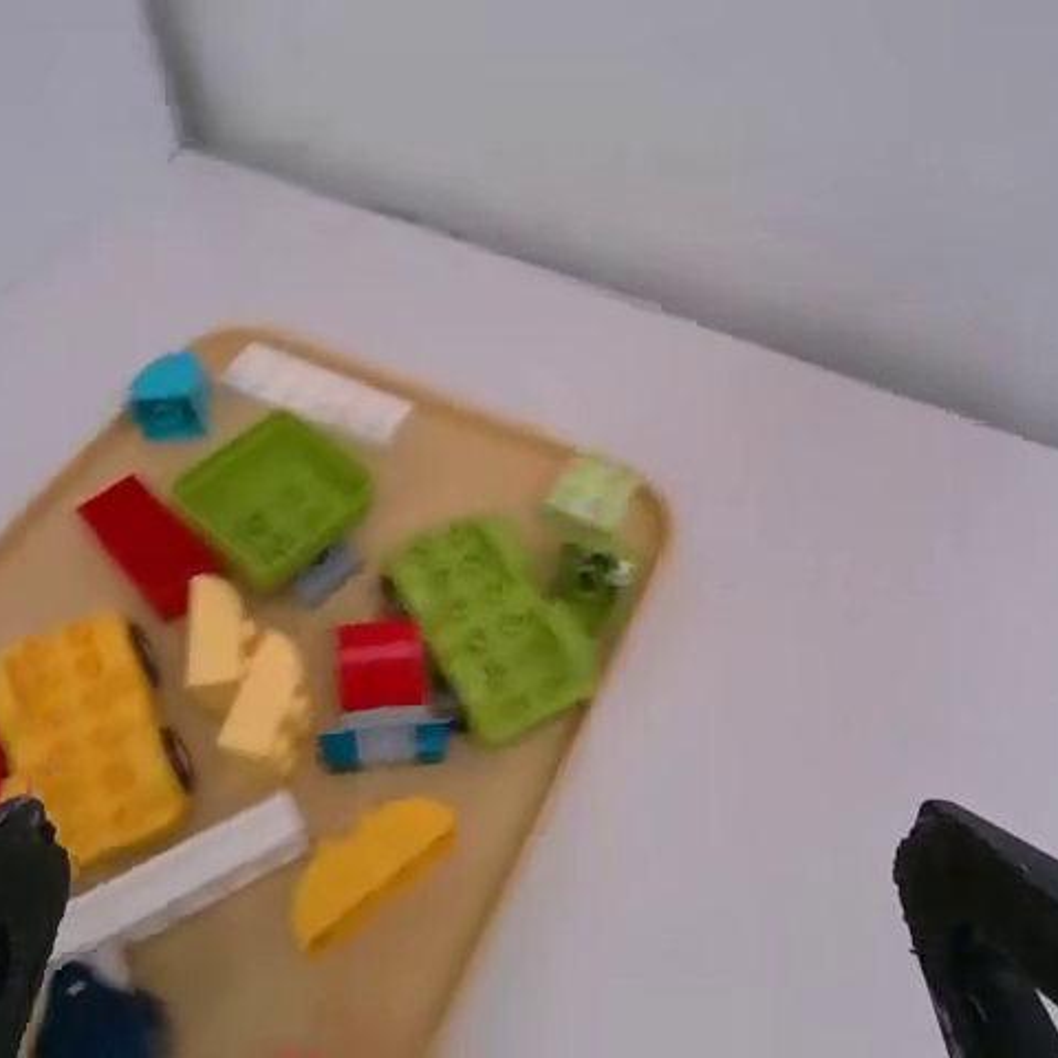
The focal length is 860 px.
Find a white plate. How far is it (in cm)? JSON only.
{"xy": [318, 393], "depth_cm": 43.4}
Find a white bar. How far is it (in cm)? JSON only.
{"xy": [186, 871], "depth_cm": 27.3}
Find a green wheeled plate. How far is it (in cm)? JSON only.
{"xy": [492, 627], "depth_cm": 34.0}
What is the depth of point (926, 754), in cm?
34.1
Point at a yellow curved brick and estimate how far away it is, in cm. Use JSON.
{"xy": [369, 867], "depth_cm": 28.3}
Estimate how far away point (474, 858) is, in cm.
31.4
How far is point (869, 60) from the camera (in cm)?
37.4
